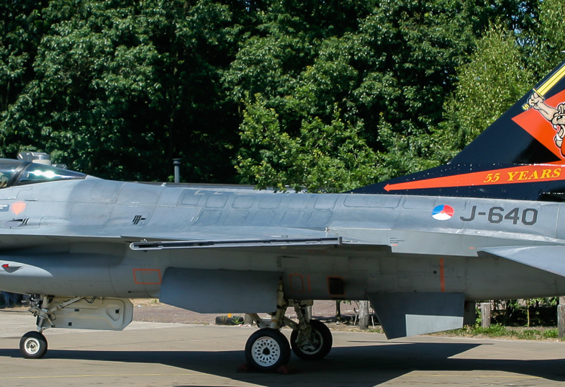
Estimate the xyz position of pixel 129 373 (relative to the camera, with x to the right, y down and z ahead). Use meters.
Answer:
(-2.31, 2.72, 14.01)

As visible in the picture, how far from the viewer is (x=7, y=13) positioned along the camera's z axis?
3795cm

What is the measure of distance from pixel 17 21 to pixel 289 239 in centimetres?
2856

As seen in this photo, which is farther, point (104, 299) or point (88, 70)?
point (88, 70)

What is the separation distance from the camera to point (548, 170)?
1376 cm

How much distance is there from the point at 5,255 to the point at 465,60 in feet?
80.9

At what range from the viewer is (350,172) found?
88.5ft

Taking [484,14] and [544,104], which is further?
[484,14]

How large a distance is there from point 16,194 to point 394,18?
2504 centimetres

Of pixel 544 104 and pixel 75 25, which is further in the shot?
pixel 75 25

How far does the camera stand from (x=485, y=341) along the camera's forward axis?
765 inches

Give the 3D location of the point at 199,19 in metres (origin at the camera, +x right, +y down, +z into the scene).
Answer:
(-3.27, -6.84, 37.20)

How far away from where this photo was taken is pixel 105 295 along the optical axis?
585 inches

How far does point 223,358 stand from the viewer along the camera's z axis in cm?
1619

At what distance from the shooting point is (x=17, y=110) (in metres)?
35.6

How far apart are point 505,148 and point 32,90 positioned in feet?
83.9

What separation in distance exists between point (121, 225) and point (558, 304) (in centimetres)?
1052

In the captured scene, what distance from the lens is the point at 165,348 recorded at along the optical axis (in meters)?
17.9

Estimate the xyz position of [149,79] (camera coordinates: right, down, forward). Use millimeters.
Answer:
(-5043, -4297, 35541)

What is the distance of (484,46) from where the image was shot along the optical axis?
31818 mm

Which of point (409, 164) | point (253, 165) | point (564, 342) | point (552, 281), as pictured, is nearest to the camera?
point (552, 281)

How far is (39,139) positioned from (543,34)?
18918mm

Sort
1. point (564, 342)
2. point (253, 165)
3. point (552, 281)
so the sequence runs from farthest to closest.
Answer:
point (253, 165), point (564, 342), point (552, 281)
